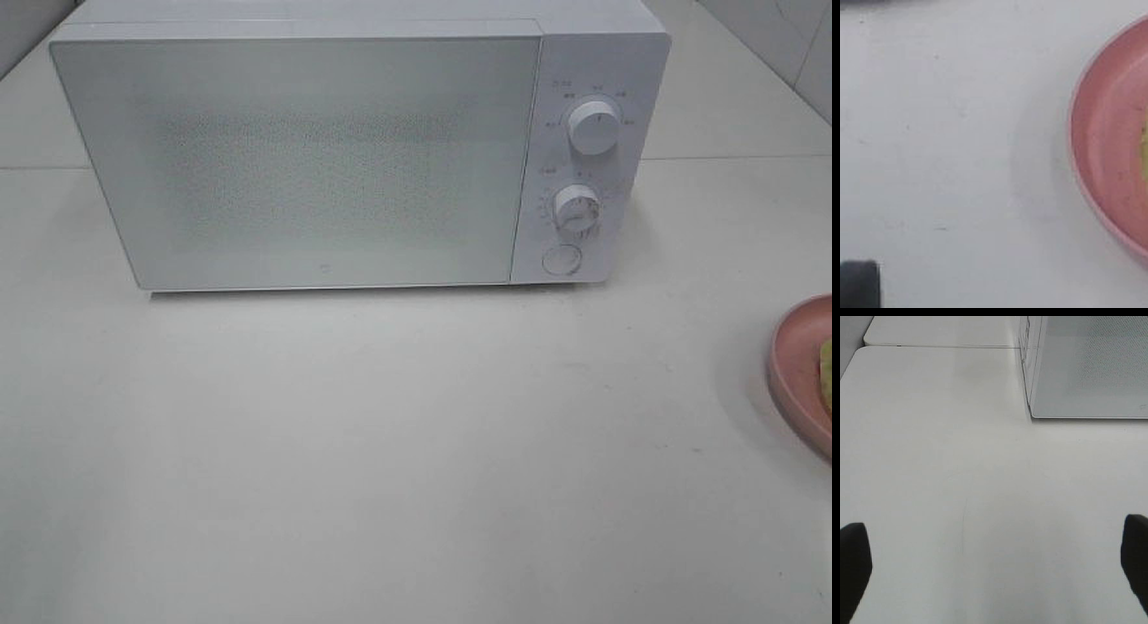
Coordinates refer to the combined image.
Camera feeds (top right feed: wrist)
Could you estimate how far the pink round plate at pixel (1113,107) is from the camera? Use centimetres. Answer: 44.1 centimetres
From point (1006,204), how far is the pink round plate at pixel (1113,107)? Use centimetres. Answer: 8.5 centimetres
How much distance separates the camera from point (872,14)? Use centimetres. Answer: 53.5 centimetres
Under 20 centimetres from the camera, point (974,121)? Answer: No
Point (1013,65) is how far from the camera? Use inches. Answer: 19.2 inches
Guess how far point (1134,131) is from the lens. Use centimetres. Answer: 43.4 centimetres
